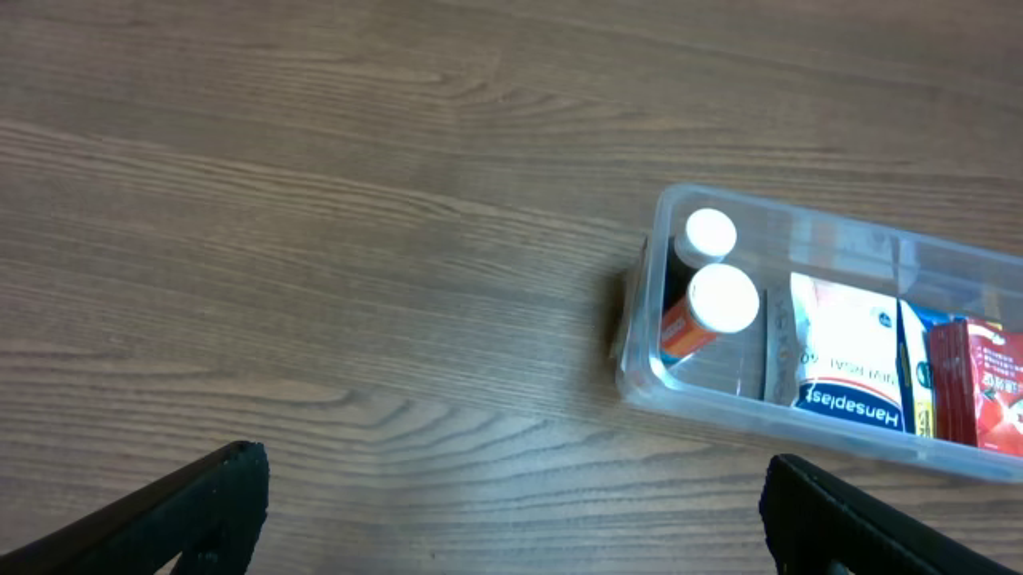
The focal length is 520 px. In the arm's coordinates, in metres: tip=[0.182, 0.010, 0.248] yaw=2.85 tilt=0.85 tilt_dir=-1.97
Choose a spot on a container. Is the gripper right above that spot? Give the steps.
Container: at (950, 277)
Going straight down, the gripper lands at: (463, 491)
Offset right in the picture ≈ 0.320 m
Offset up in the picture ≈ 0.137 m
Picture right, in the arm's axes = (cos(yaw), sin(yaw)) = (cos(2.85), sin(2.85)) = (-0.958, 0.287)
Picture up, in the arm's axes = (-sin(yaw), cos(yaw)) = (-0.287, -0.958)
Move = offset right * picture right + offset up * picture up = 0.320 * (-0.958, 0.287) + 0.137 * (-0.287, -0.958) = (-0.346, -0.039) m
Goal = tip + move = (0.182, 0.010) + (-0.346, -0.039) = (-0.164, -0.029) m
Distance to move = sqrt((-0.346)^2 + (-0.039)^2) = 0.348 m
Lined up (within 0.02 m)? 0.348 >= 0.02, so no
